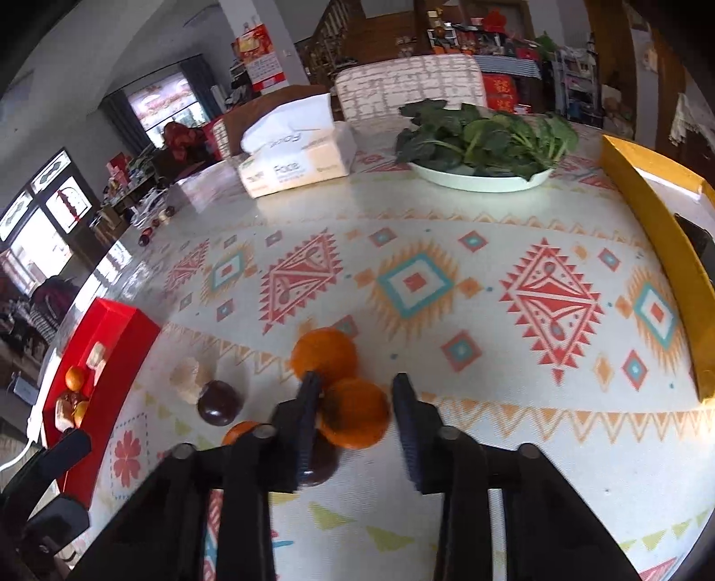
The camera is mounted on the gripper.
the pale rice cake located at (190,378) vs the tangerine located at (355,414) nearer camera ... the tangerine
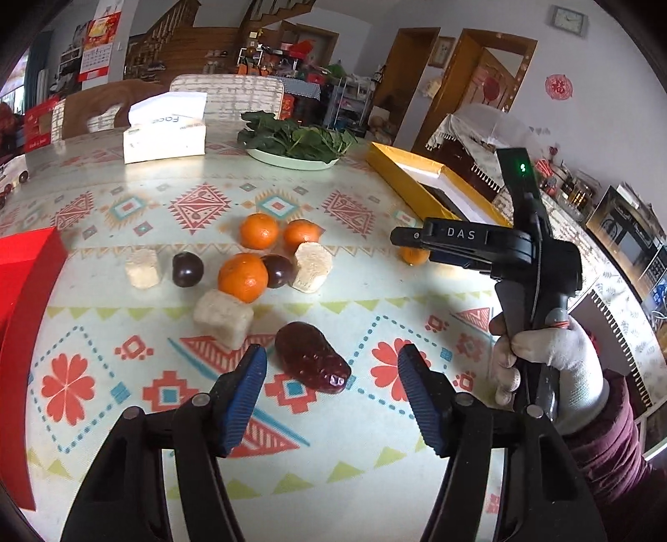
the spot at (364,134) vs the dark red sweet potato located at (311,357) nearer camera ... the dark red sweet potato located at (311,357)
